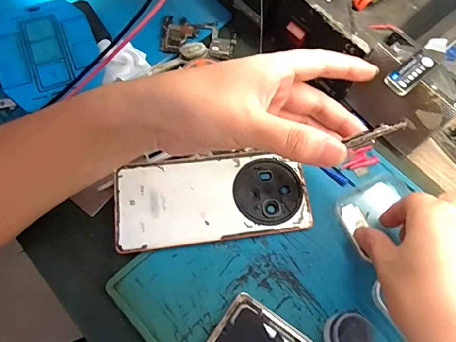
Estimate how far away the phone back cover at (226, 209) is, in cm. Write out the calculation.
Endpoints: (114, 213), (306, 187)
Actual size: about 16.5 cm
Apparent size = sqrt((306 - 114)^2 + (213 - 187)^2) = 194 px
Focal length: about 390 px
Depth = focal length * actual size / apparent size = 390 * 16.5 / 194 = 33.2 cm
